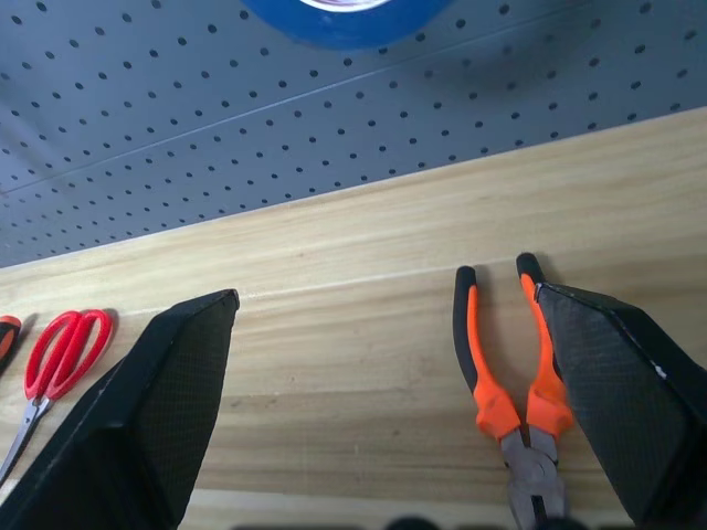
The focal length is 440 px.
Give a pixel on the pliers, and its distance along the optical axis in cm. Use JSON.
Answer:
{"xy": [502, 414], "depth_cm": 20.6}

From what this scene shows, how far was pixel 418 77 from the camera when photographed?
30.1 centimetres

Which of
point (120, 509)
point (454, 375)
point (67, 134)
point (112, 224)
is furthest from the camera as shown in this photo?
point (112, 224)

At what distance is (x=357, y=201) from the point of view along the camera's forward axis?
34.6 cm

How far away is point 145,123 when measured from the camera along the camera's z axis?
35.2 centimetres

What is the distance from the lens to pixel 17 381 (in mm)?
380

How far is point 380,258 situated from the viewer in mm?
306

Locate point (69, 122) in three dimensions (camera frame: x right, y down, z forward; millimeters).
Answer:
(-233, -120, 358)

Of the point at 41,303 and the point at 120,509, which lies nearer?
the point at 120,509

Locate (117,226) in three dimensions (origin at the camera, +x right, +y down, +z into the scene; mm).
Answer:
(-239, -40, 447)

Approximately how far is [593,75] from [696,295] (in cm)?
16.0

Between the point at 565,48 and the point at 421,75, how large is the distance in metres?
0.091

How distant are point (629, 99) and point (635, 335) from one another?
0.295 m

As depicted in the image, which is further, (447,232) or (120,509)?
(447,232)

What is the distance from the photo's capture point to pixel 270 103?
1.075ft

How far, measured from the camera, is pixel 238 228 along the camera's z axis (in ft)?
1.257

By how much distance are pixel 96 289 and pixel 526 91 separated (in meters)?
0.411

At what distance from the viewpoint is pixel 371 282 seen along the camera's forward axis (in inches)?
11.72
